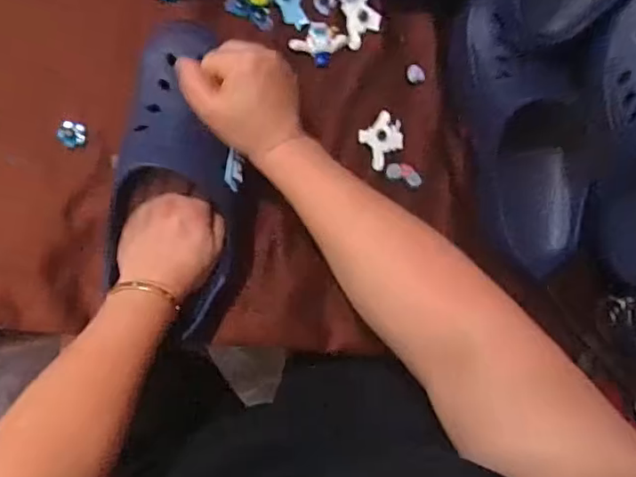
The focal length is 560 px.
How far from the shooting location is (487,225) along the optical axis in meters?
0.57

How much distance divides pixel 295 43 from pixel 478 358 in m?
0.37

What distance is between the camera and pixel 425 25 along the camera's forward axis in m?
0.58

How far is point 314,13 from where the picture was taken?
0.57m

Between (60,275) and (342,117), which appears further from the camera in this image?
(342,117)

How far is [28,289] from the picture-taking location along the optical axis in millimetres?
486

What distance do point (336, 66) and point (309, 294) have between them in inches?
9.26

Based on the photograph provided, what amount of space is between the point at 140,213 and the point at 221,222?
0.230 feet

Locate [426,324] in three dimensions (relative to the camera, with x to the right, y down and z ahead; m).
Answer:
(0.072, 0.057, 0.378)

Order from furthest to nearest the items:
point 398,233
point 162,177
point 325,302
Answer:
1. point 325,302
2. point 162,177
3. point 398,233

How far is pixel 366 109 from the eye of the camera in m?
0.57

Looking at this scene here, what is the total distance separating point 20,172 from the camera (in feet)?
1.73

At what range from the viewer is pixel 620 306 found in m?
0.56

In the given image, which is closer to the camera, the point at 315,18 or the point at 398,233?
the point at 398,233

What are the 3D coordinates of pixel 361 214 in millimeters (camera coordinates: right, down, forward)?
(32, -18, 420)

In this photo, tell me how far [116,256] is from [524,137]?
38.4cm

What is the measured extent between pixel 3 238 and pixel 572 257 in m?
0.54

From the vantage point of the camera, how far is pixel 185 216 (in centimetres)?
47.2

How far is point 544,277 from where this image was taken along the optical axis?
0.57m

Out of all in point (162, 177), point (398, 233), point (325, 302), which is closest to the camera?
point (398, 233)

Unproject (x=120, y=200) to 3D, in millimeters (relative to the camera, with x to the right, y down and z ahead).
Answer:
(-171, -33, 477)

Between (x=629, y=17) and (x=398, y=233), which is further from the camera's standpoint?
(x=629, y=17)

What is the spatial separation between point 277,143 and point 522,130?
237mm
